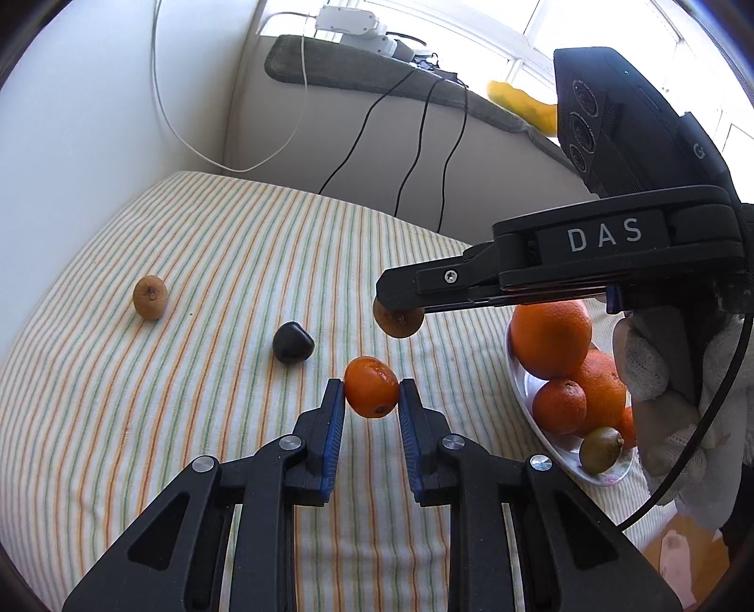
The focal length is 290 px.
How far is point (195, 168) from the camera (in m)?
0.316
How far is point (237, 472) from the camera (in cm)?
6.6
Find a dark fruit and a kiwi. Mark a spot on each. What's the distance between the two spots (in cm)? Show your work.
Dark fruit: at (291, 342), depth ≈ 15.5 cm
Kiwi: at (150, 292), depth ≈ 13.5 cm
Difference in the image plane ≈ 9.3 cm
Depth difference = 15.5 - 13.5 = 2.0 cm
Total distance = √(difference in the image plane² + depth difference²) = √(9.3² + 2.0²) = 9.5 cm
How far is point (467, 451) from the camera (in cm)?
7.1
